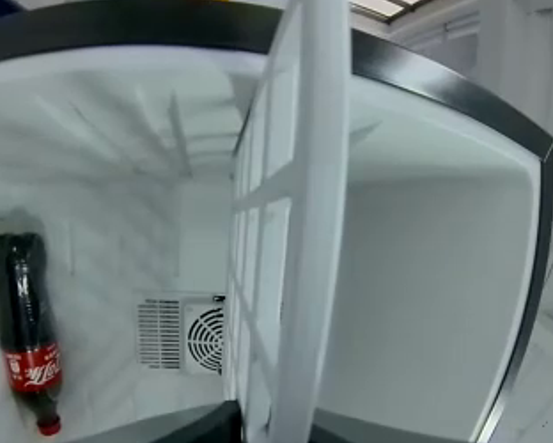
Query: Does the cola bottle near x=25, y=332 appear deeper in the image than pixel x=62, y=250?
Result: no
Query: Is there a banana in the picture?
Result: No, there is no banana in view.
Query: Who is nearer to the camera, pixel x=202, y=440 or pixel x=378, y=89?
Result: pixel x=202, y=440
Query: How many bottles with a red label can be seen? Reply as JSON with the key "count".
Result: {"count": 1}
Query: does pixel x=435, y=149 exceed 2.7 in in distance from the camera
Result: yes
Query: Who's closer to the camera, pixel x=137, y=323 or pixel x=493, y=256?
Result: pixel x=493, y=256
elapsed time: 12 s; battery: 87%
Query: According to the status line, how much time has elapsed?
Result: 12 seconds
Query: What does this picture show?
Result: A wide-angle view into a white compartment with a dark metallic rim, a white grid-like divider, a round vent and a dark bottle with a red label.
